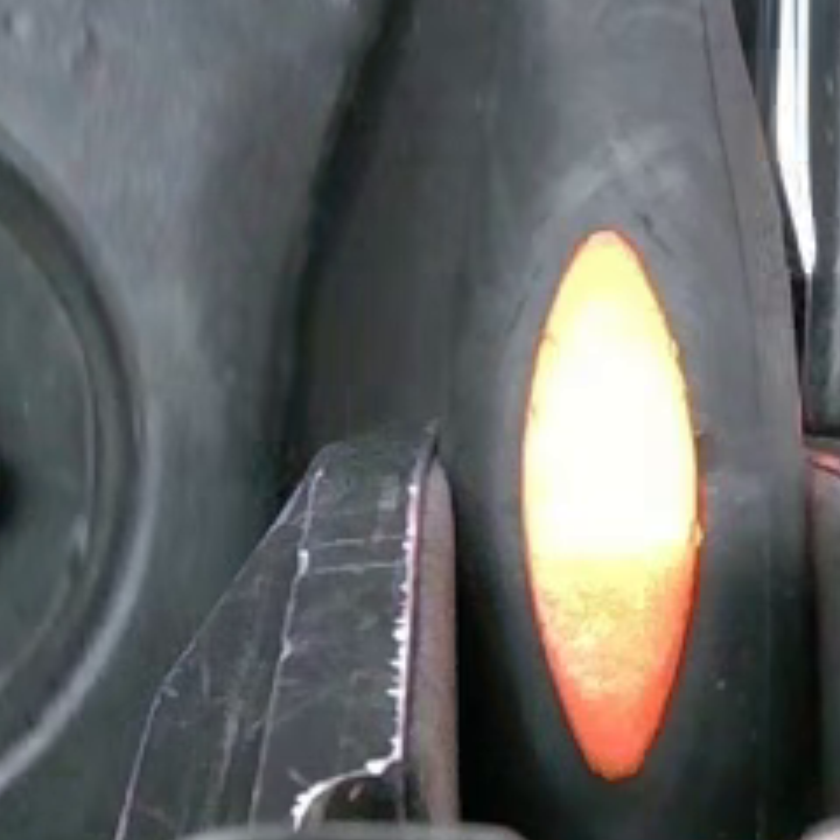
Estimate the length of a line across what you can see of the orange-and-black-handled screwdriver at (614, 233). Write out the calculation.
True size ≈ 1.9 cm
Edge pixels: (469, 241), (780, 224)
Size in the image = √((780 − 469)² + (241 − 224)²) = 311 px
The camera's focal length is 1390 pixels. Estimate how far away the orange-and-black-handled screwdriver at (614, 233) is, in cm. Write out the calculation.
Distance from the camera = focal length × true size ÷ size in the image = 1390 × 1.9 ÷ 311 = 8.5 cm
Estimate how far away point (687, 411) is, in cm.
8.1
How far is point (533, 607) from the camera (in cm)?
7.9
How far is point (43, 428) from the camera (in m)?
0.095
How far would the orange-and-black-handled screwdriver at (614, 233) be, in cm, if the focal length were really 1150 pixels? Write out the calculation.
Distance from the camera = focal length × true size ÷ size in the image = 1150 × 1.9 ÷ 311 = 7.0 cm
